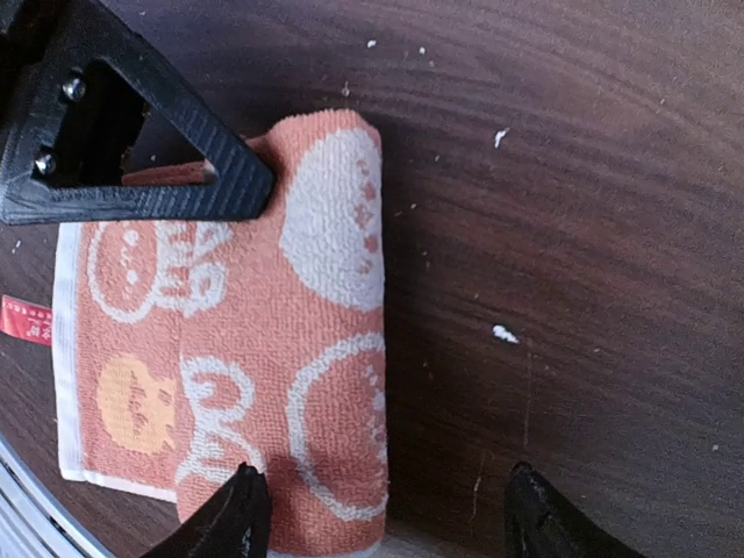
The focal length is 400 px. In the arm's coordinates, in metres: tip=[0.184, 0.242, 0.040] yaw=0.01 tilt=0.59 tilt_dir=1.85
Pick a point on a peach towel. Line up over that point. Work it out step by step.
Peach towel: pixel (215, 345)
Going straight down, the gripper lands at: (386, 483)
Gap right in the image ≈ -0.046 m
Gap up in the image ≈ 0.037 m
Image right, in the arm's axes = (cos(yaw), sin(yaw)) = (cos(0.01), sin(0.01)) = (1.000, 0.010)
Image up, in the arm's axes = (-sin(yaw), cos(yaw)) = (-0.010, 1.000)
Move = gap right · image right + gap up · image up = -0.046 · (1.000, 0.010) + 0.037 · (-0.010, 1.000) = (-0.046, 0.037) m
Target = tip + move = (0.184, 0.242) + (-0.046, 0.037) = (0.138, 0.279) m
Length of the move = √((-0.046)² + 0.037²) = 0.059 m
Lined up to begin with (within 0.02 m)? 0.059 ≥ 0.02, so no
